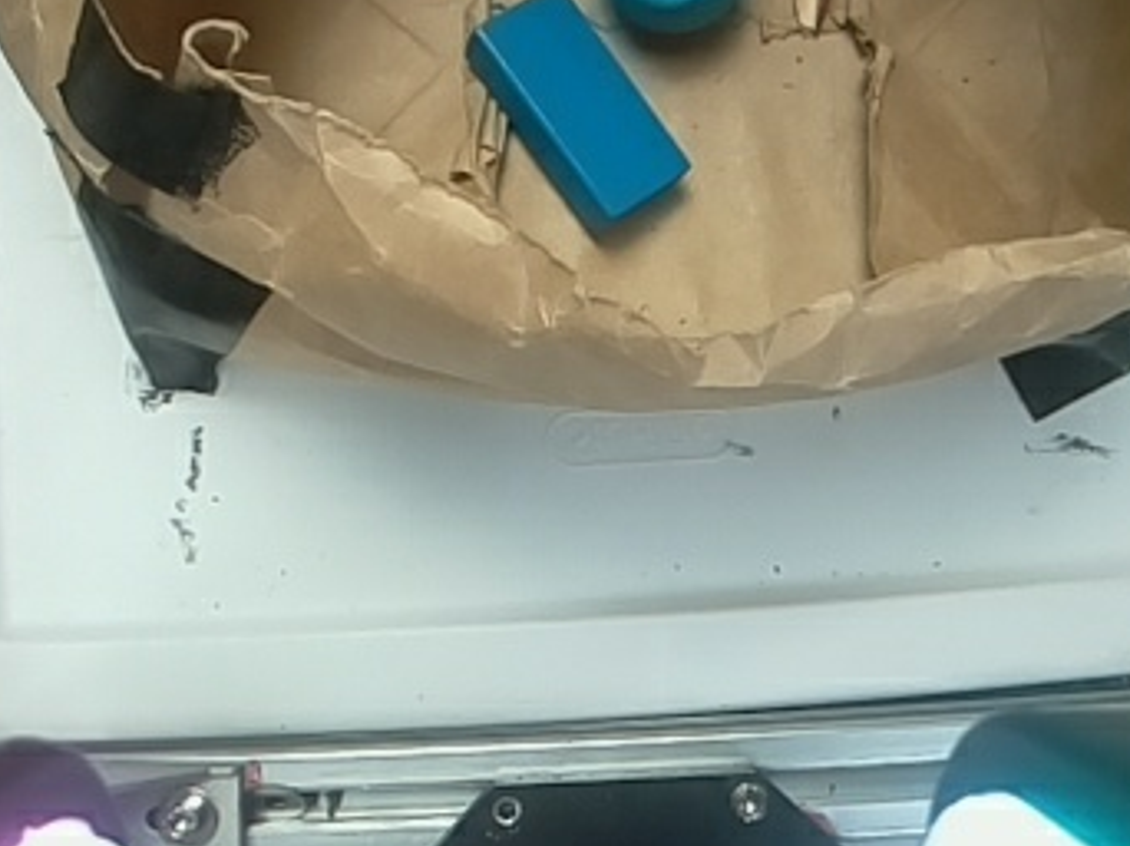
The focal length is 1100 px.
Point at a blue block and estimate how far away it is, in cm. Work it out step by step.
Position in the image: (586, 123)
Edges: (507, 11), (642, 203)
Size in pixels = √((642 − 507)² + (203 − 11)²) = 235 px
Physical size ≈ 6.1 cm
Depth = focal length × physical size / size in pixels = 1100 × 6.1 / 235 = 28.6 cm
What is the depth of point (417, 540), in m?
0.287
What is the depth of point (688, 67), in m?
0.298
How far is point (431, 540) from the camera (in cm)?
28.7
